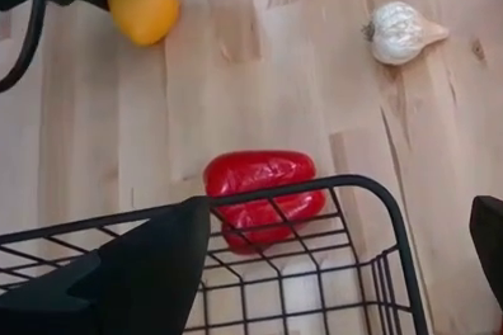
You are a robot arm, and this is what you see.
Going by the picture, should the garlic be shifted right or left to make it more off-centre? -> Right
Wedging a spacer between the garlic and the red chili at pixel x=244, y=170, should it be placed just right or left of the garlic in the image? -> Left
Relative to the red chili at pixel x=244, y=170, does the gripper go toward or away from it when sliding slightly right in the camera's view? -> Away from
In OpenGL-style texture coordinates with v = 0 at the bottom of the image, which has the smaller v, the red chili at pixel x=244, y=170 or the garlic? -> The red chili
